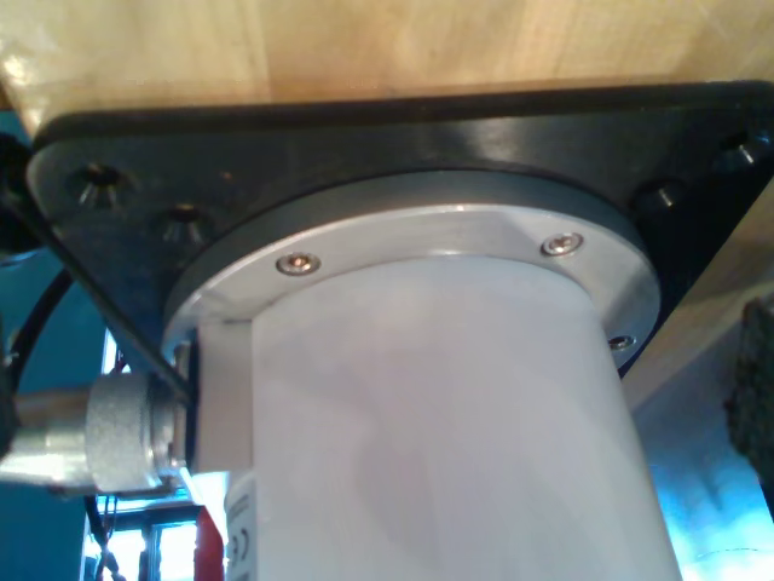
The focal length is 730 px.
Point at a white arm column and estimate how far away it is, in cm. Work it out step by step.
Pixel: (435, 424)
Opposite edges: (253, 418), (630, 418)
Size in pixels = 630 − 253 = 377 px
Real size ≈ 8.1 cm
Depth = focal length × real size ÷ size in pixels = 730 × 8.1 ÷ 377 = 15.7 cm
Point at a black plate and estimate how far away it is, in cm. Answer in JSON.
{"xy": [364, 134], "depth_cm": 13.0}
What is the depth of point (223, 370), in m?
0.151
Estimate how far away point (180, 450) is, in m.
0.159
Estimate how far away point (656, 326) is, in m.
0.215
